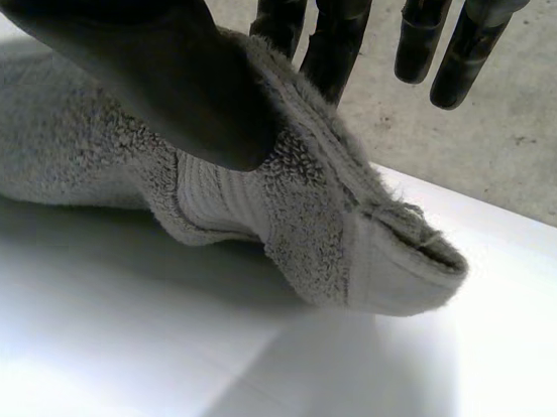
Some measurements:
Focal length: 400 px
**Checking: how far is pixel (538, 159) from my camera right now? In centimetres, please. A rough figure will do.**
57 cm

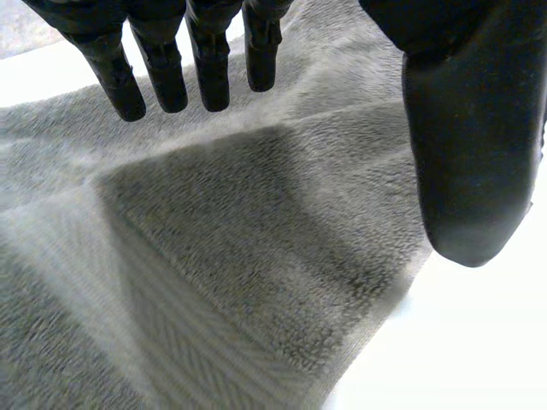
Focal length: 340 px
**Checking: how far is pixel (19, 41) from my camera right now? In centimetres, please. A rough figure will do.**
61 cm

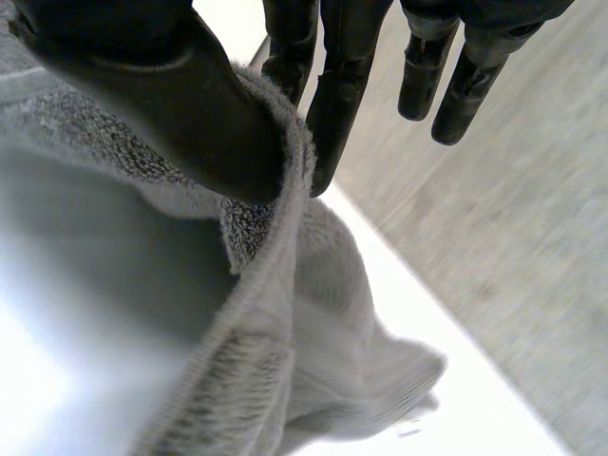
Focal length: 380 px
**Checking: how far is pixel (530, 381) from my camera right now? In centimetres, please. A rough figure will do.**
54 cm

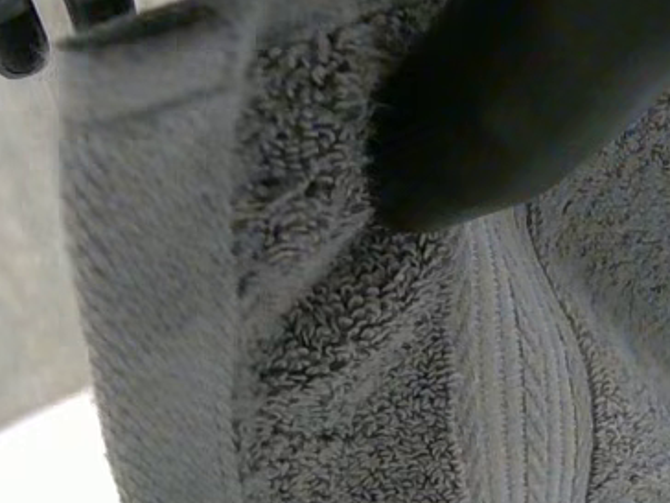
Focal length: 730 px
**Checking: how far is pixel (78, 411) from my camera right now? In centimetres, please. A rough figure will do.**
69 cm

